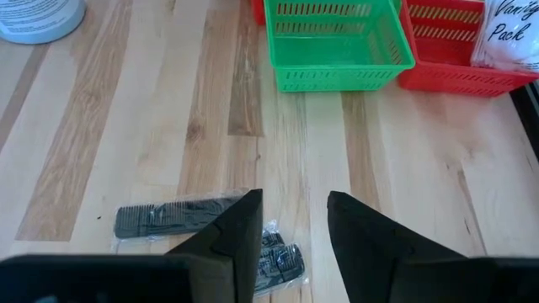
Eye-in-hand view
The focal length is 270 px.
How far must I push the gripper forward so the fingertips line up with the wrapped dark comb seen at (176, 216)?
0.123 m
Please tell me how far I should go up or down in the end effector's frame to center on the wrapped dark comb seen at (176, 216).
down by 0.091 m
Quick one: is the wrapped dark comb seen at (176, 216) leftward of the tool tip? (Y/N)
Y
